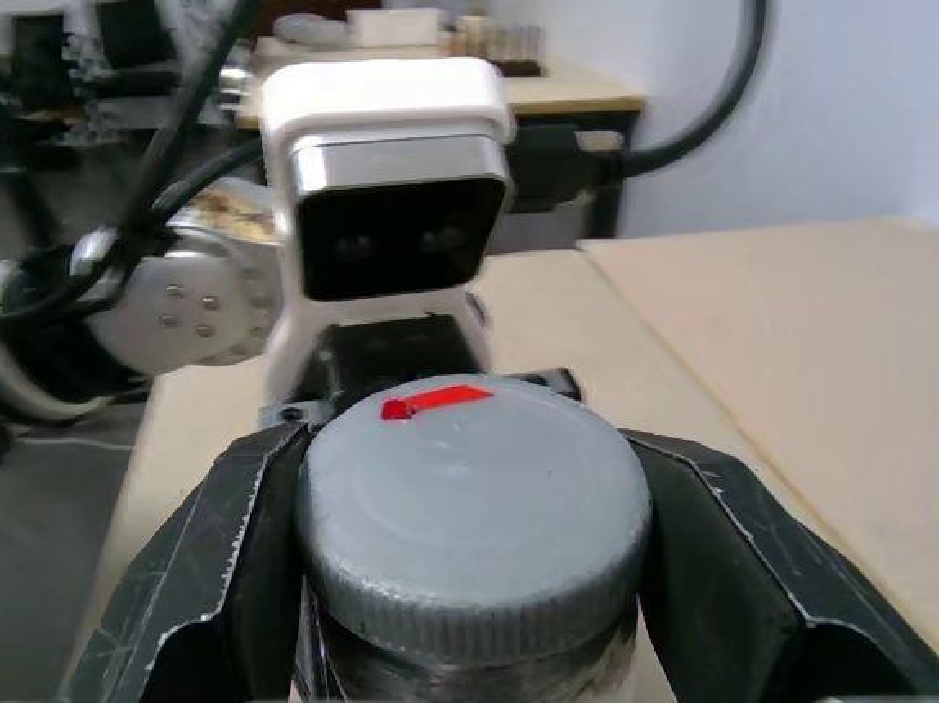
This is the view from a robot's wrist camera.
- To grasp the grey lid, what opening width is needed? Write numbers in words.
- Four centimetres.
- Out of the red strip and the grey lid, which one is the farther away?
- The red strip.
